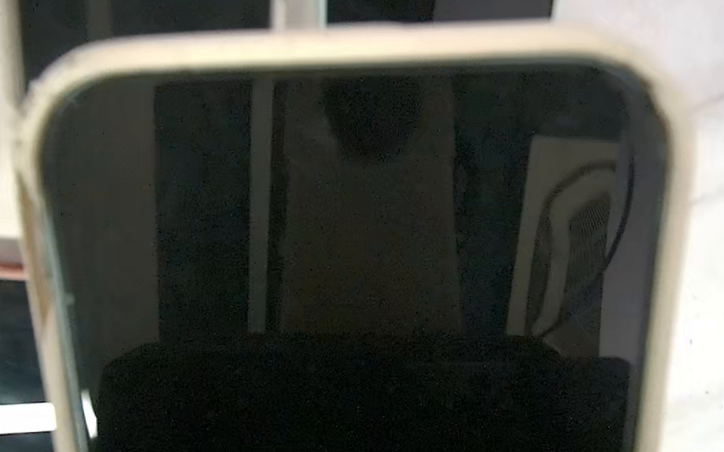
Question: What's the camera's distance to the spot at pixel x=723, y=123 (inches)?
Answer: approximately 7.6 inches

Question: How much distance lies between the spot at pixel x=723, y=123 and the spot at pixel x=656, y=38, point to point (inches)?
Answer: approximately 1.6 inches

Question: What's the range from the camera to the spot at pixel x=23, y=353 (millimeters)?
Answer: approximately 167 millimeters

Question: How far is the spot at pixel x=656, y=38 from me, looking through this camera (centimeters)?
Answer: approximately 18.3 centimeters

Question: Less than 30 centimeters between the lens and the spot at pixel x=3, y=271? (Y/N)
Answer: Y

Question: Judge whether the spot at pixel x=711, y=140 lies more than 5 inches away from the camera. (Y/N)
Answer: Y

